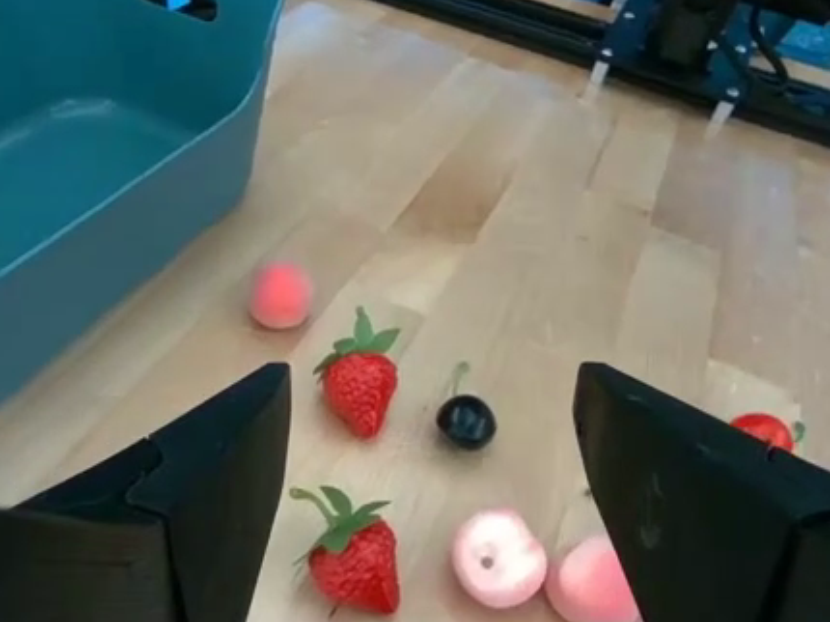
Planning a pinch grasp: is the pink ball at (278,308) narrower than the 1 cm finger gap? Yes or no?
No

Estimate depth: the pink ball at (278,308). Measure in centimeters. Roughly is fine.
30 cm

Depth to the strawberry at (352,557), please. Measure in centimeters. Roughly is fine.
21 cm

